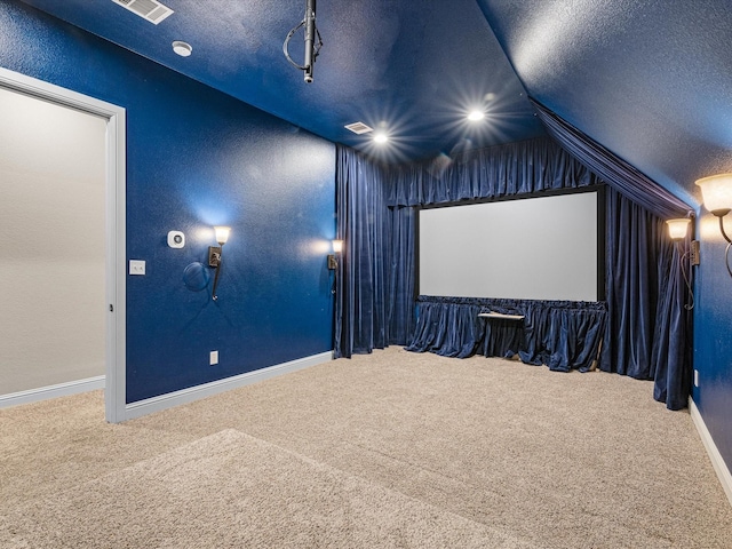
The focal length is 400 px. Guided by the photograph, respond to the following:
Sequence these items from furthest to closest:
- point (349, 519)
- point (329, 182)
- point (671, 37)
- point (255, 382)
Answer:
point (329, 182)
point (255, 382)
point (349, 519)
point (671, 37)

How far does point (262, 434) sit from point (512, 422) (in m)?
1.80

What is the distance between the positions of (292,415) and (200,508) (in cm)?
125

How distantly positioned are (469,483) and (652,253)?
357cm

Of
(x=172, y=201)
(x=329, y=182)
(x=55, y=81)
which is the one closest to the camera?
(x=55, y=81)

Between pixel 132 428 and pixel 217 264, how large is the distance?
1.45 meters

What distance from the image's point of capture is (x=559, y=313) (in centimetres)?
475

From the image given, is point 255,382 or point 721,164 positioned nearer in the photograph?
point 721,164

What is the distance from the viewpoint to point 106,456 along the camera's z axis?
2.38 metres

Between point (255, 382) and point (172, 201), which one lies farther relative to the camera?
point (255, 382)

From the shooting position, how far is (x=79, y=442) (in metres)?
2.59

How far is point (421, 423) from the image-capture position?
2.90 metres

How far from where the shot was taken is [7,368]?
3346 millimetres

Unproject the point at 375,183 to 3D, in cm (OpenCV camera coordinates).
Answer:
(14, -133, 584)

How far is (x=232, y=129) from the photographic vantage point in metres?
3.81

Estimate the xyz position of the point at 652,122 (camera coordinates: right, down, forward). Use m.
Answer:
(1.47, -0.78, 2.04)

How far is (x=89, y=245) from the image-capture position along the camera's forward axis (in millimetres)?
3928

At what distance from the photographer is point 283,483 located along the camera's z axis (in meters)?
2.05

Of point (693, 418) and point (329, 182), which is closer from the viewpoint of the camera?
point (693, 418)

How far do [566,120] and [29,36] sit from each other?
3911mm

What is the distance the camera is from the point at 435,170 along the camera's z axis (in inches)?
226

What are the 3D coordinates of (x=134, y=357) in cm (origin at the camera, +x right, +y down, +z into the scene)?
(-177, 63, 305)

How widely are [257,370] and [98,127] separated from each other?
2.88 m
